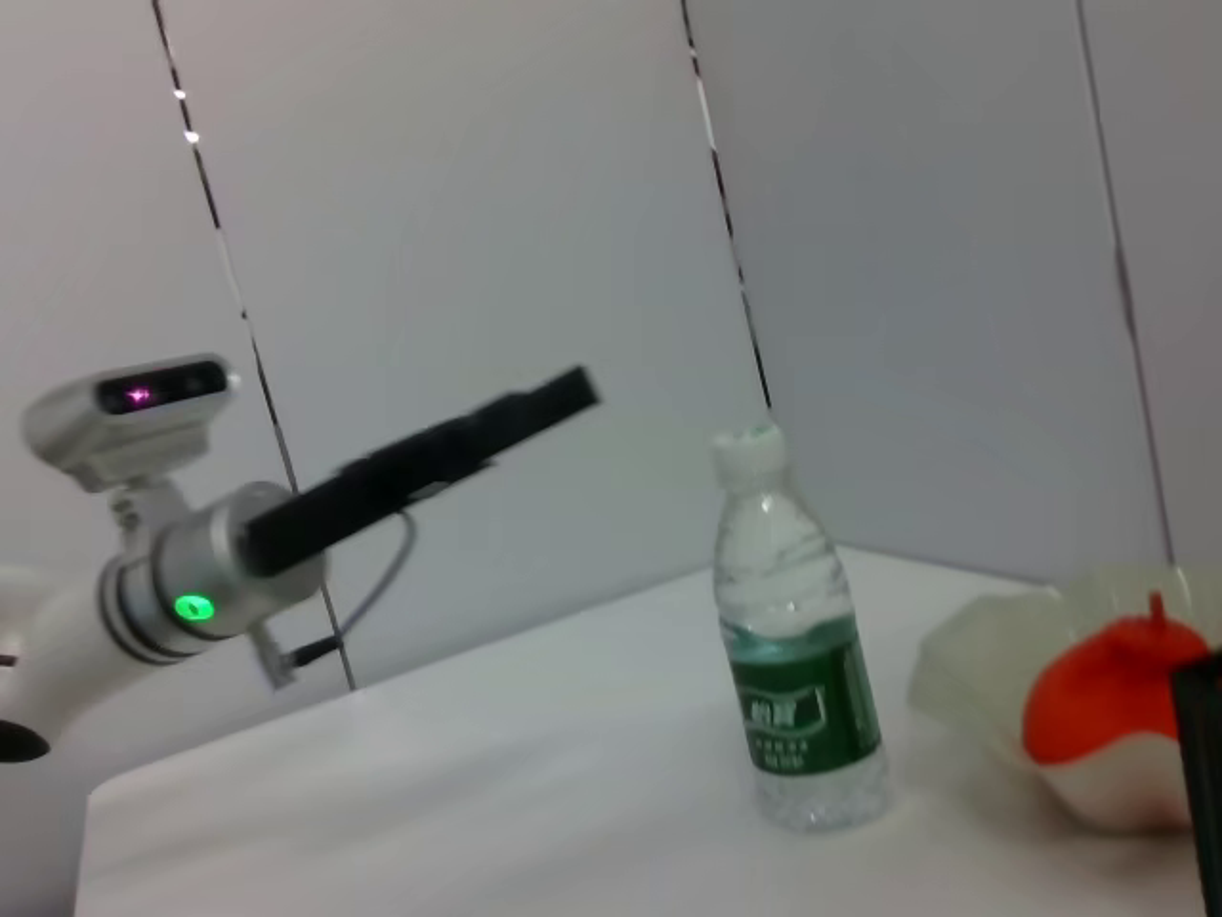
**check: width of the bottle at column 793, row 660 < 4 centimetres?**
no

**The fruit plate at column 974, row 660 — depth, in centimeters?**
In this image, the depth of the fruit plate at column 974, row 660 is roughly 55.6 centimetres.

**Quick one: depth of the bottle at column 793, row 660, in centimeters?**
The depth at the bottle at column 793, row 660 is 49.6 centimetres.

